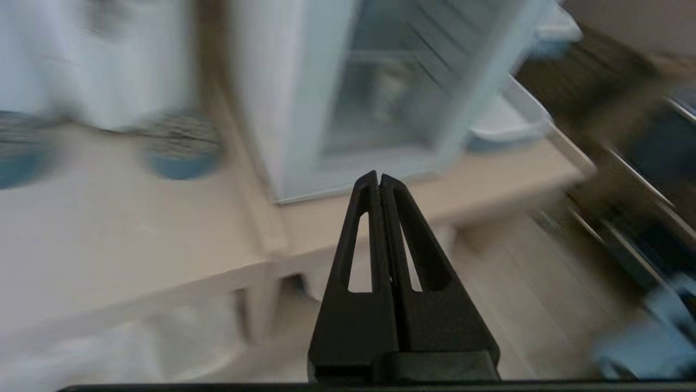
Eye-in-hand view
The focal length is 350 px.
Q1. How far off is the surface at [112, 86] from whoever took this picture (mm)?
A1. 537 millimeters

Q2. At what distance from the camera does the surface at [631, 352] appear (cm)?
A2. 130.7 centimeters

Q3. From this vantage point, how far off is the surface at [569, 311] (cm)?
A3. 178.5 centimeters

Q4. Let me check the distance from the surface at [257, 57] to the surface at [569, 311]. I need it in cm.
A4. 193.8 centimeters

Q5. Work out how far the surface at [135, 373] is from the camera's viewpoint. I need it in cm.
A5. 76.9 centimeters

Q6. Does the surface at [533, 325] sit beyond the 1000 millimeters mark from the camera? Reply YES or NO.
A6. YES

